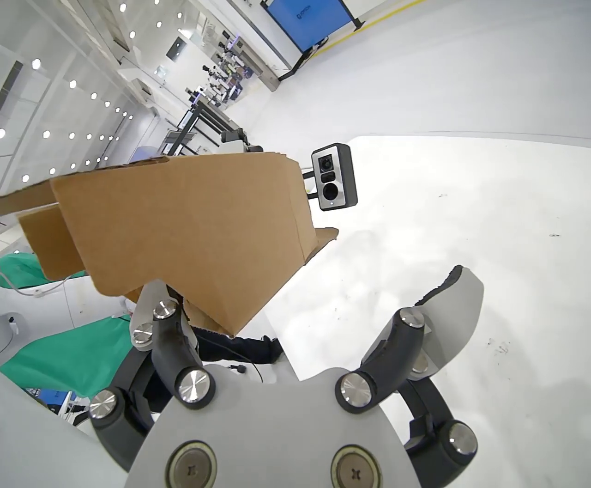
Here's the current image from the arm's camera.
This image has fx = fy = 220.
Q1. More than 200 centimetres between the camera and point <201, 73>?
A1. Yep

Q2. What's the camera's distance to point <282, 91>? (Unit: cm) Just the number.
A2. 379.5

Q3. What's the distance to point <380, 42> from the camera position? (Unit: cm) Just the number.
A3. 212.2

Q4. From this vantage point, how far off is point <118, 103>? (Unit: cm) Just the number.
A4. 496.9

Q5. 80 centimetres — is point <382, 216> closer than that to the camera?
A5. Yep

